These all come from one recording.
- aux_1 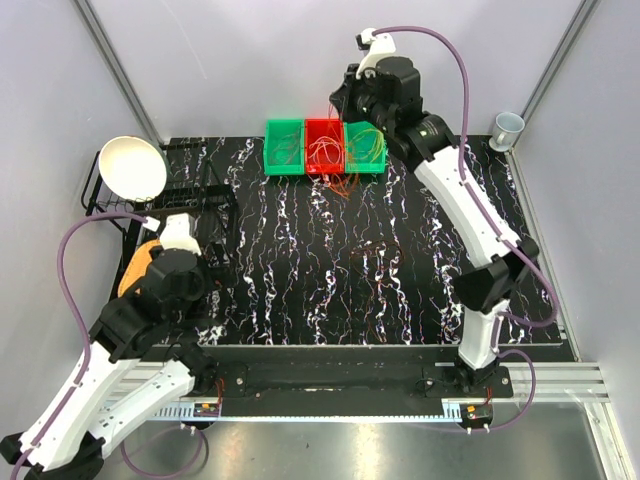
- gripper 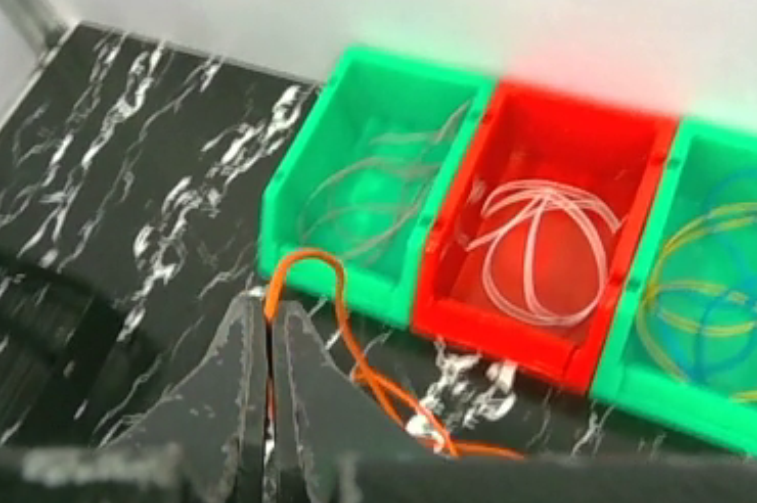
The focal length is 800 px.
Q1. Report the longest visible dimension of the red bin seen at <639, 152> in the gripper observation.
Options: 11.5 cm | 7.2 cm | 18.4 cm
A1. 18.4 cm

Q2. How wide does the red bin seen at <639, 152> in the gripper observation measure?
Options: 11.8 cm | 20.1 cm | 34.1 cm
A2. 11.8 cm

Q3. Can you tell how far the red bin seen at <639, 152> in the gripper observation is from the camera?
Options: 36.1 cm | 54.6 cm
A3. 54.6 cm

